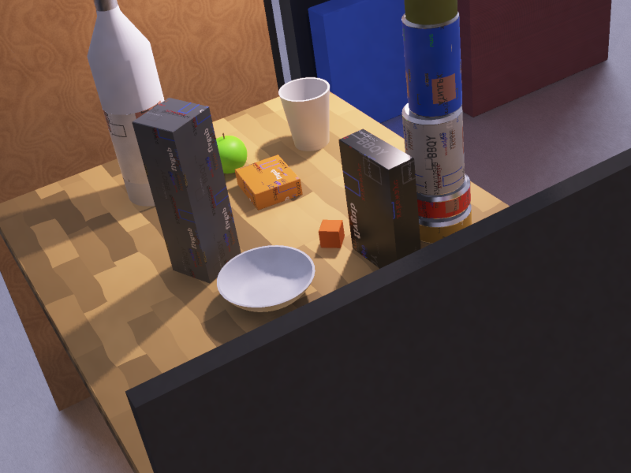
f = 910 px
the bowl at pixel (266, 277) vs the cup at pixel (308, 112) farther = The cup.
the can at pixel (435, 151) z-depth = 111.1cm.
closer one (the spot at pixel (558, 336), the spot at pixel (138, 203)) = The spot at pixel (558, 336).
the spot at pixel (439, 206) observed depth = 115.4cm.
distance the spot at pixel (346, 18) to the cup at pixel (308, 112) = 119.2cm.
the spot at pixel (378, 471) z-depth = 80.0cm.
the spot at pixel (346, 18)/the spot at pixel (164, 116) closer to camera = The spot at pixel (164, 116).
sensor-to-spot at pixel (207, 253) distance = 115.9cm.
